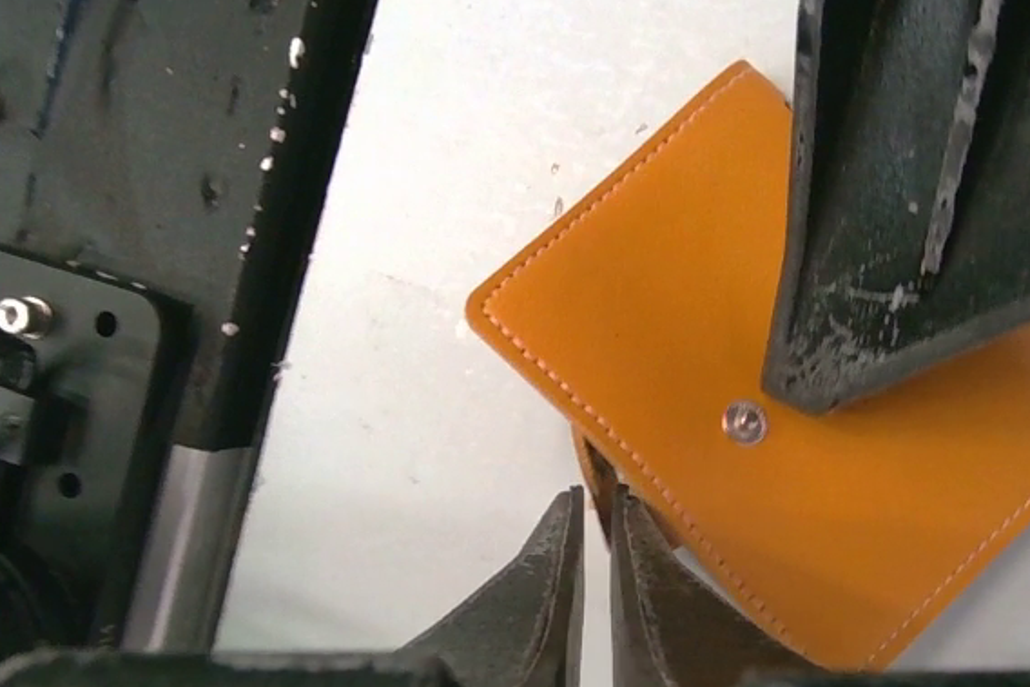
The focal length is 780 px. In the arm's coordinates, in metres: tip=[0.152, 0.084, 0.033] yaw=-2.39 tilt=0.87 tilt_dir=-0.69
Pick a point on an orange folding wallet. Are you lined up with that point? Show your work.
Orange folding wallet: at (844, 519)
Going straight down, the gripper lands at: (614, 491)
Gap right in the image: about 0.047 m
Gap up in the image: about -0.001 m
Image right, in the arm's axes = (cos(yaw), sin(yaw)) = (cos(-2.39), sin(-2.39)) = (-0.731, -0.683)
Image up, in the arm's axes = (-sin(yaw), cos(yaw)) = (0.683, -0.731)
Move = gap right * image right + gap up * image up = 0.047 * (-0.731, -0.683) + (-0.001) * (0.683, -0.731) = (-0.035, -0.031) m
Goal = tip + move = (0.152, 0.084) + (-0.035, -0.031) = (0.117, 0.053) m
Distance to move = sqrt((-0.035)^2 + (-0.031)^2) = 0.047 m
Lined up (within 0.02 m)? 0.047 >= 0.02, so no
